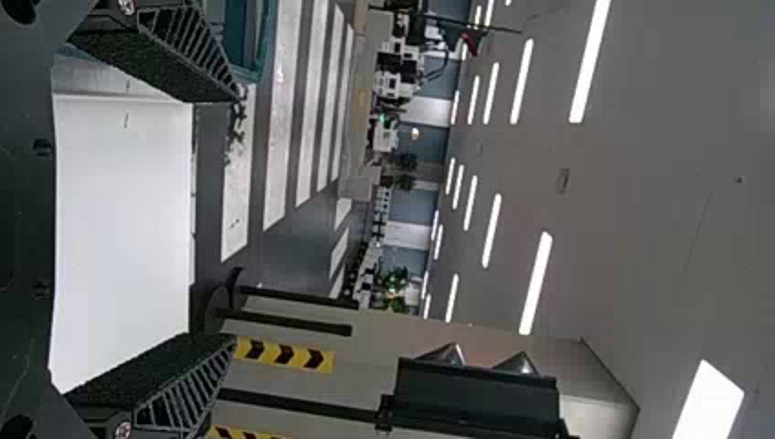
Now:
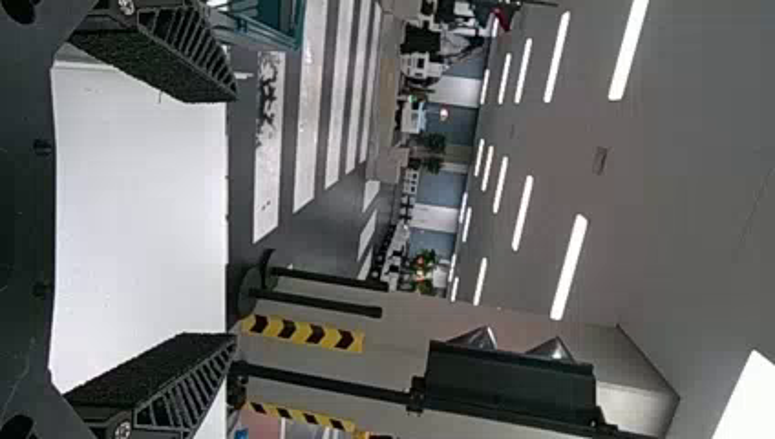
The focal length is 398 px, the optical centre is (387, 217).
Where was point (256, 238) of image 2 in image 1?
[224, 256]
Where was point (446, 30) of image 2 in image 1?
[417, 52]
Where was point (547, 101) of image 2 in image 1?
[513, 123]
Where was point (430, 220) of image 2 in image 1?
[402, 237]
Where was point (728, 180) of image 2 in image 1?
[676, 200]
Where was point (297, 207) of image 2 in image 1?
[267, 225]
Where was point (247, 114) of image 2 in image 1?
[216, 132]
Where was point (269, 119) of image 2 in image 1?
[239, 137]
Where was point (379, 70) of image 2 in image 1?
[351, 90]
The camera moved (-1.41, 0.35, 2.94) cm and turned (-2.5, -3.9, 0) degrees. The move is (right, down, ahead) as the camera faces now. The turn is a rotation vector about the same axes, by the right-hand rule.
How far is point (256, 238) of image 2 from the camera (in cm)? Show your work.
Match in image 1: (224, 256)
Lens distortion: small
With the camera's turn undone = (224, 256) rotated by (2.5, 3.9, 0) degrees = (255, 238)
Shift in x = 255 - 256 = -1 px, too small to triangulate
Estimated depth ≈ 262.1 cm
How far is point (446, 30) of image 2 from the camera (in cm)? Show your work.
Match in image 1: (417, 52)
Lens distortion: small
With the camera's turn undone = (417, 52) rotated by (2.5, 3.9, 0) degrees = (445, 30)
Shift in x = 445 - 446 = -1 px, too small to triangulate
Estimated depth ≈ 960.9 cm
